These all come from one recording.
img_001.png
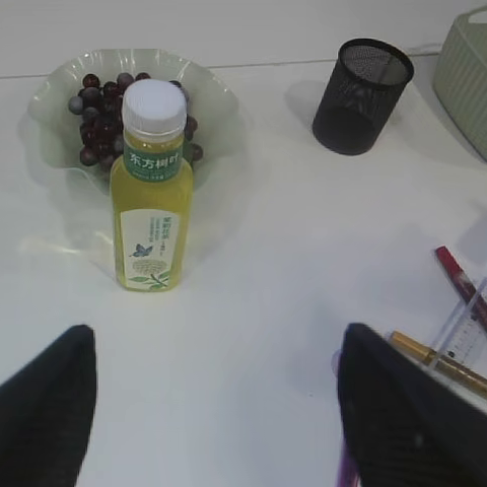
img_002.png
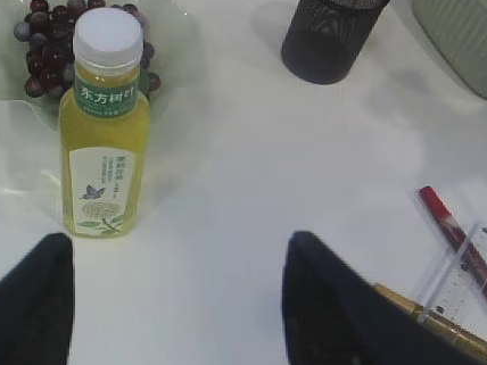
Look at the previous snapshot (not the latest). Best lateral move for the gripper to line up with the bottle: left.
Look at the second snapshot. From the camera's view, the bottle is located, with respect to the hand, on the left.
